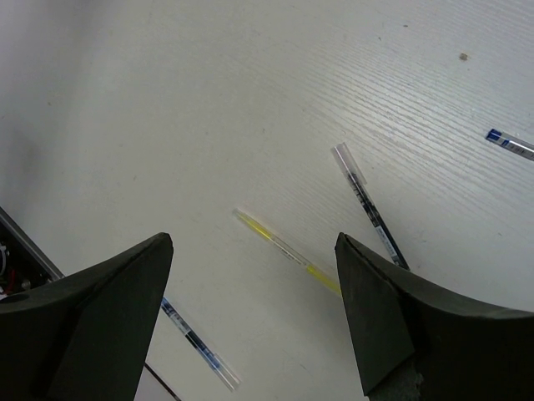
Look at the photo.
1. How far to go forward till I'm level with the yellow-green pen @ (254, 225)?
124mm
